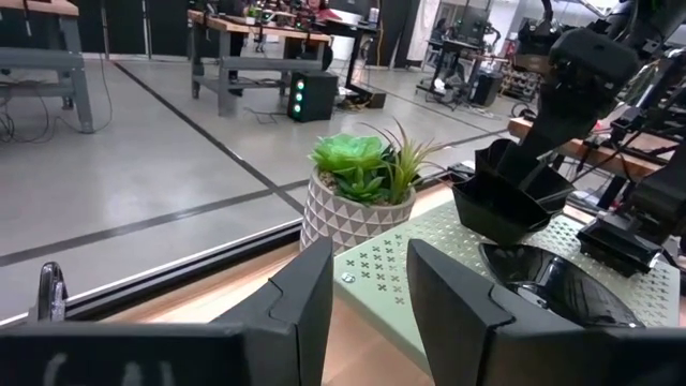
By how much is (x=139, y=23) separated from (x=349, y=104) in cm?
278.6

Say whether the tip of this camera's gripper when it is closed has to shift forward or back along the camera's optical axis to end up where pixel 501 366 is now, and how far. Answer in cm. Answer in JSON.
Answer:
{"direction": "back", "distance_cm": 5.2}

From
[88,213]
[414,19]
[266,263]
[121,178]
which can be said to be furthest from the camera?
[414,19]

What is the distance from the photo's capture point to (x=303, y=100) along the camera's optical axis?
356.4 cm

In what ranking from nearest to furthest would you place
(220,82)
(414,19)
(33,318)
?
(33,318)
(220,82)
(414,19)

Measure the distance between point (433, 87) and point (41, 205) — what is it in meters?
5.671

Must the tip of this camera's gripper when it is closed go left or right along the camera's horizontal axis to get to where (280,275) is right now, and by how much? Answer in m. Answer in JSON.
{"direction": "left", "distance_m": 0.024}

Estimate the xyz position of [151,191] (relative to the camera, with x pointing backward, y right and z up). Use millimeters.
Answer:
(-2022, -1134, 26)

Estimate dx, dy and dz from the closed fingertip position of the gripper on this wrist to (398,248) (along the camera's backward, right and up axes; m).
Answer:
(-0.189, 0.035, -0.026)

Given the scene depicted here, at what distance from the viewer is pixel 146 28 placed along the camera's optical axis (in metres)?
4.314

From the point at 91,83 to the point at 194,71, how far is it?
3.294 ft

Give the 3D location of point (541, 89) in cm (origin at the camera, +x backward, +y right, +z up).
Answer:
(-34.3, 19.6, 10.6)

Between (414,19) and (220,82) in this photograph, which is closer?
(220,82)

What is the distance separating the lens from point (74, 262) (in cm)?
146.0

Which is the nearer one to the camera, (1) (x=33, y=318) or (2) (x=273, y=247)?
(1) (x=33, y=318)

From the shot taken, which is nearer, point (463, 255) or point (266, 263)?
point (463, 255)

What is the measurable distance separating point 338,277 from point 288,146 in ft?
9.387

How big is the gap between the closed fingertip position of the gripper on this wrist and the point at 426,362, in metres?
0.133

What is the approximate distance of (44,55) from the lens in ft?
7.222

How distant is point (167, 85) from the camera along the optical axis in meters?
3.852

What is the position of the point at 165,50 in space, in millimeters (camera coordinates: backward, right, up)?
(-4596, -2399, 1936)

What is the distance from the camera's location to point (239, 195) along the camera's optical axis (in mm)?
2179

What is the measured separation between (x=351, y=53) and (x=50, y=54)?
3591 mm

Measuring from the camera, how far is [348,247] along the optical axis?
39.8 centimetres

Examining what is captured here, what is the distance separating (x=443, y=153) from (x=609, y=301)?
3537 mm

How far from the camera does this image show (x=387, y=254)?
0.286 m

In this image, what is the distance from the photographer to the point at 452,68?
6.083 m
